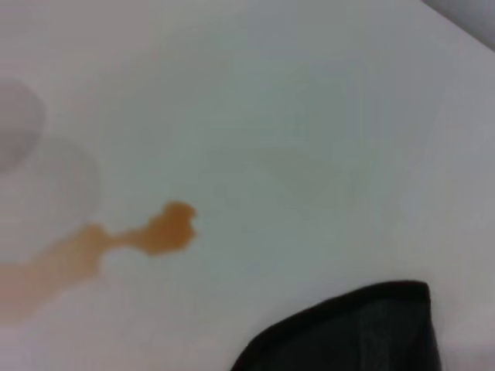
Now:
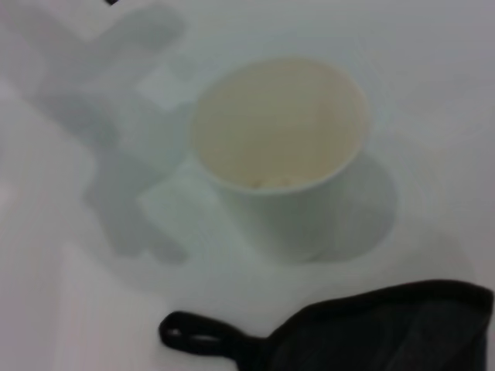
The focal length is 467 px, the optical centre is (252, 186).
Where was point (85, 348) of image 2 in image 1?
out of view
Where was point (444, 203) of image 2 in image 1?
[100, 131]
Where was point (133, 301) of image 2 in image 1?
out of view
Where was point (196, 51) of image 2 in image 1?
out of view
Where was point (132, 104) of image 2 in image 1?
out of view
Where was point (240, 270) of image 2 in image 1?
out of view
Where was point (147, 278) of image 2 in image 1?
out of view
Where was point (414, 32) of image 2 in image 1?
out of view
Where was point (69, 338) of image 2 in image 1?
out of view
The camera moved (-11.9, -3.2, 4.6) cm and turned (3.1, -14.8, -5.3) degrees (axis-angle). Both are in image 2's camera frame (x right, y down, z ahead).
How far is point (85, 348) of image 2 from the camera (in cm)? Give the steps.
In image 1: out of view, so can't triangulate
Depth by eye ≈ 23.9 cm
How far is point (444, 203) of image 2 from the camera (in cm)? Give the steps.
In image 1: (100, 131)
Lens distortion: small
Without the rotation = (100, 131) rotated by (-3.1, 14.8, 5.3) degrees = (230, 151)
Disparity in x = 230 − 444 = -214 px
Pixels from centre = 230 − 252 = -22 px
Depth = (focal length × move right − pixels from centre × move ahead) ÷ disparity = (467 × (-11.9) − (-22) × 4.6) ÷ (-214) = (-5557.3 − (-101.2)) ÷ (-214) = -5456.1 ÷ (-214) = 25.5 cm
